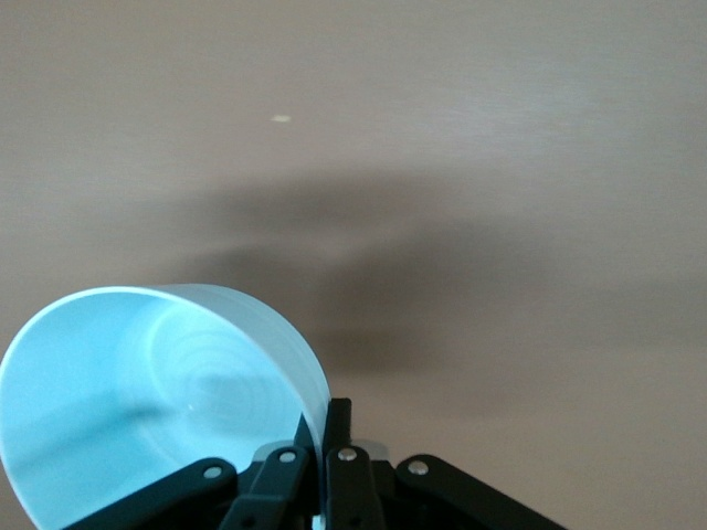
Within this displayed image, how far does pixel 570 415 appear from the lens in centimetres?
24.9

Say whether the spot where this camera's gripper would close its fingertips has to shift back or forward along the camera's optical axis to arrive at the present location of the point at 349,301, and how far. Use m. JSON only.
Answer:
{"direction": "forward", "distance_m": 0.090}

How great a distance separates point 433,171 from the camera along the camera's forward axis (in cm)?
22.9

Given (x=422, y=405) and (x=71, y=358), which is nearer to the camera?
(x=71, y=358)

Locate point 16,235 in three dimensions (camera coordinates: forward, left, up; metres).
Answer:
(0.282, 0.227, 0.021)

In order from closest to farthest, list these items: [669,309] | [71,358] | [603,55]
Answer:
[71,358] → [603,55] → [669,309]

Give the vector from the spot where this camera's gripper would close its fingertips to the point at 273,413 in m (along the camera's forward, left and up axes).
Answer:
(0.018, 0.025, -0.003)

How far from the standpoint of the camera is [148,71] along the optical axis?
0.242 meters

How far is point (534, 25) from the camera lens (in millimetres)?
206

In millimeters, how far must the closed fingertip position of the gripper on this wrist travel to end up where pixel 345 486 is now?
66

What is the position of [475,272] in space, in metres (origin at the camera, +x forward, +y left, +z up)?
(0.238, -0.066, -0.003)

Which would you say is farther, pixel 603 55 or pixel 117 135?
pixel 117 135

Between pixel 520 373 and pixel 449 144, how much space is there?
0.137 meters

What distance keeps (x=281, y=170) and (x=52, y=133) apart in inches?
5.84

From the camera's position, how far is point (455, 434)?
0.861 ft

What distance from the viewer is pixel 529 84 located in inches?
8.37

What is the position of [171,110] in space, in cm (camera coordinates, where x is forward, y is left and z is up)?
(24.5, 10.7, 9.0)

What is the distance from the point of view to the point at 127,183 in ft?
0.854

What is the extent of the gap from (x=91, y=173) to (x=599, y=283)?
305 mm

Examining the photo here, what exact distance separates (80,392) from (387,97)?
197 millimetres

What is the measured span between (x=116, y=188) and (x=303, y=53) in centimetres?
14.1

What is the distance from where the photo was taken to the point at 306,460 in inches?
4.61

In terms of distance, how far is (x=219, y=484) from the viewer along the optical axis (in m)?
0.105

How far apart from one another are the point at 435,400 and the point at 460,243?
0.097m

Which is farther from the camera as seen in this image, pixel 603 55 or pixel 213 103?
pixel 213 103

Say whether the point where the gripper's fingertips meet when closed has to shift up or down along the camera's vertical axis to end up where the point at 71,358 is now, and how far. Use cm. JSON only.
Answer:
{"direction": "up", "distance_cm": 2.4}

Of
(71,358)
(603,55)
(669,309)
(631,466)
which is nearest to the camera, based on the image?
(71,358)
